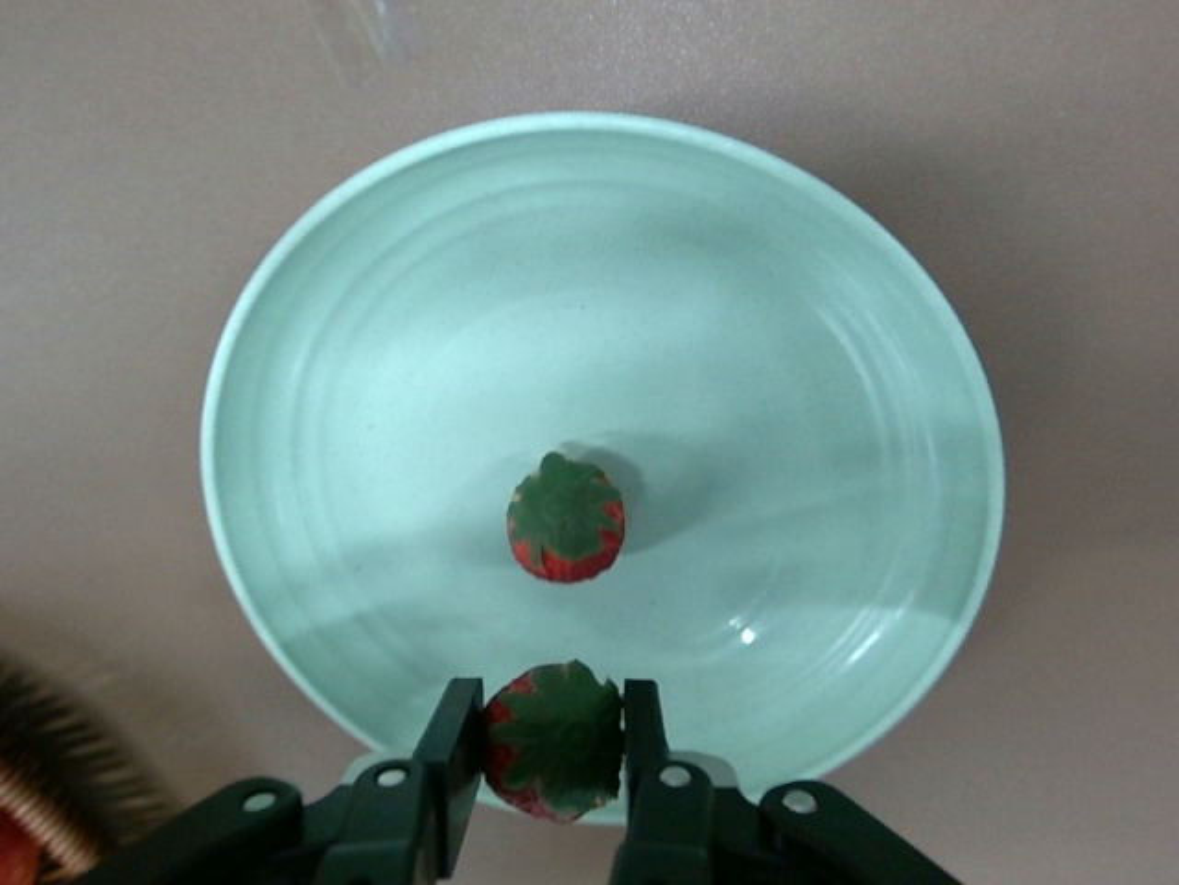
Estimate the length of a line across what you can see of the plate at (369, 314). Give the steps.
Actual size ≈ 18.8 cm
Opposite edges: (206, 399), (1003, 494)
Size in the image = sqrt((1003 - 206)^2 + (494 - 399)^2) = 803 px
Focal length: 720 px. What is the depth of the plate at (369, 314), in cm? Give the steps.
Depth = focal length * actual size / size in the image = 720 * 18.8 / 803 = 16.9 cm
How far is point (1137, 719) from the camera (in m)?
0.216
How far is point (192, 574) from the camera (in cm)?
22.7
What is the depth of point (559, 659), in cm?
22.1
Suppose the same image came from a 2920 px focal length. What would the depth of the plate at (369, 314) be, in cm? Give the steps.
Depth = focal length * actual size / size in the image = 2920 * 18.8 / 803 = 68.4 cm
